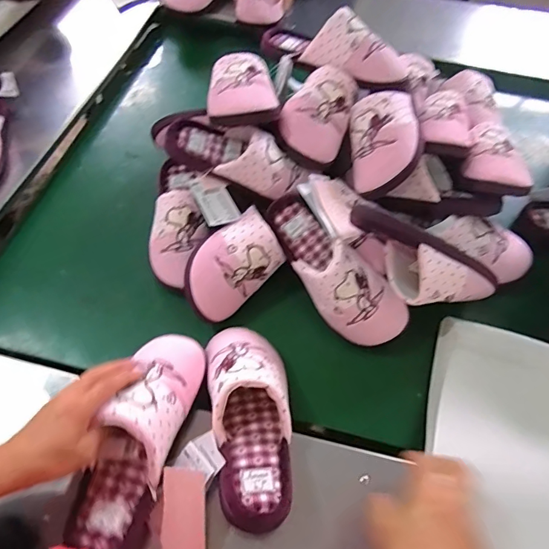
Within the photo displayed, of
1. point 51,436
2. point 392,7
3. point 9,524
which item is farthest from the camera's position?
point 392,7

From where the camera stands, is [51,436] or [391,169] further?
[391,169]

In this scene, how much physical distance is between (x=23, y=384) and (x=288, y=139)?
477mm

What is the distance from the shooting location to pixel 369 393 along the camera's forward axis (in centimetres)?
57.7

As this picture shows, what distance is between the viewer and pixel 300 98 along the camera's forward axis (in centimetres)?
62.1

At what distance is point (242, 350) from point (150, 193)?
362 mm

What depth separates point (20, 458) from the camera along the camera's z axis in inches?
15.55

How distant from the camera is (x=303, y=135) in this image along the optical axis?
61.3 cm

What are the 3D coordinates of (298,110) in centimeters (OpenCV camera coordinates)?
(3.4, -22.9, 61.3)

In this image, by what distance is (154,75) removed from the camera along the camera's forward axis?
932mm

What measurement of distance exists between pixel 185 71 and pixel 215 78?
37.1cm

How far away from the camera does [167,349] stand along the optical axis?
52.9 centimetres

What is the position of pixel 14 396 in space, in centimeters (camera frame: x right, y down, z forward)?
(-32.9, 15.5, 55.2)

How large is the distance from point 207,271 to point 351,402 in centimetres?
25.5

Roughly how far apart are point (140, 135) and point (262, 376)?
552 millimetres

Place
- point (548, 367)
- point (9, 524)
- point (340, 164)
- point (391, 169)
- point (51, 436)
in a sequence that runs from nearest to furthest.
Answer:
point (9, 524) → point (51, 436) → point (548, 367) → point (391, 169) → point (340, 164)

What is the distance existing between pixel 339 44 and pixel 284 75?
0.10m

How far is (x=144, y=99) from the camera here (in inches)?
34.78

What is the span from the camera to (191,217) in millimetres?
638

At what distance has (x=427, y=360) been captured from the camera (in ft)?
1.95

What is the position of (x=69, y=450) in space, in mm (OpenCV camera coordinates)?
(-191, 164, 407)

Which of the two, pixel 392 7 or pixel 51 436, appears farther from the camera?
pixel 392 7

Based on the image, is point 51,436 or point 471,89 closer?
point 51,436
